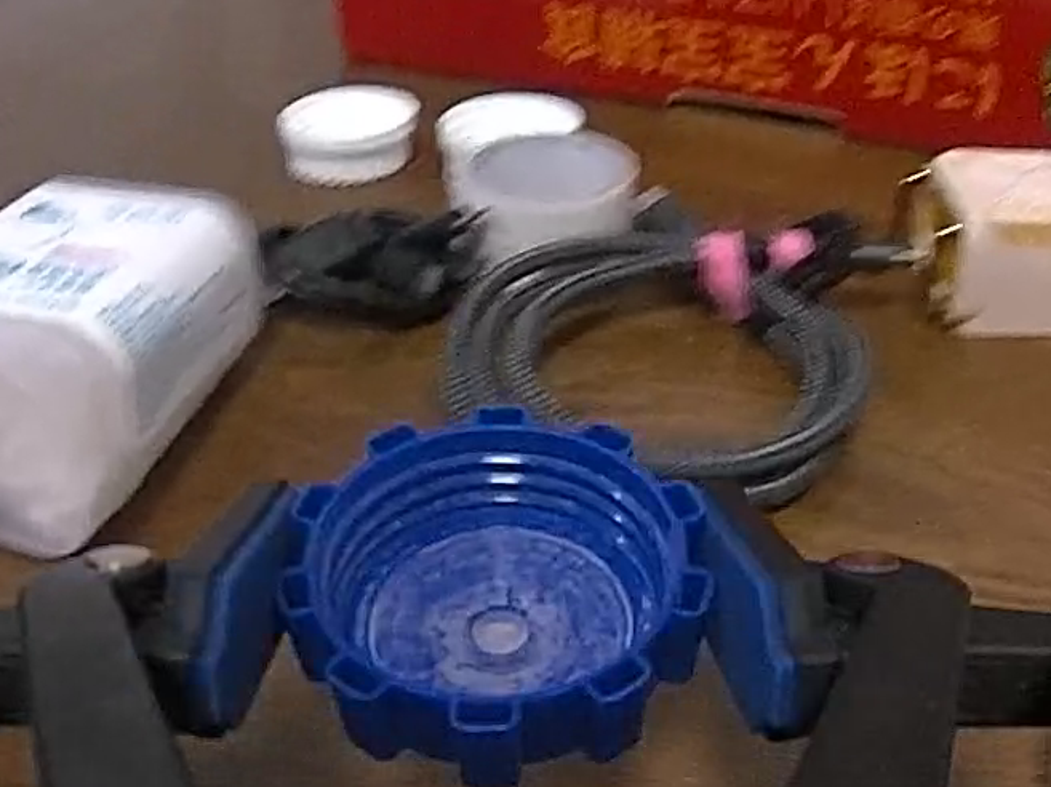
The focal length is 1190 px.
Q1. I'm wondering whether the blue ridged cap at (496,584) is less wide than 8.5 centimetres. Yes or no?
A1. yes

